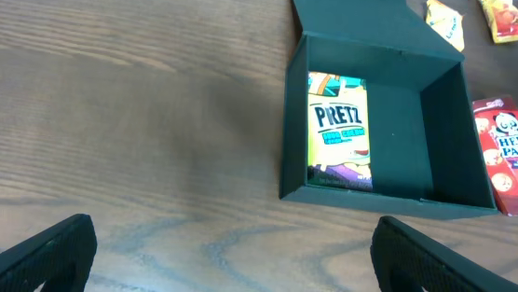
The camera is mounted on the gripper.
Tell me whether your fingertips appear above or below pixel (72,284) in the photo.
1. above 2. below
1
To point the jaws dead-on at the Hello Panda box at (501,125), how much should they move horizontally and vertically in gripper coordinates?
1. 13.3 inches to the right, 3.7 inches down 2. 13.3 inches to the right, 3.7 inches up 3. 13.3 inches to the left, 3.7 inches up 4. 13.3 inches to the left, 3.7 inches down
1
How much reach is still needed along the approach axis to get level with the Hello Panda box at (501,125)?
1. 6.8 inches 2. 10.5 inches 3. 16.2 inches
2
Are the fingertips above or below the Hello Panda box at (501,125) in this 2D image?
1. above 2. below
2
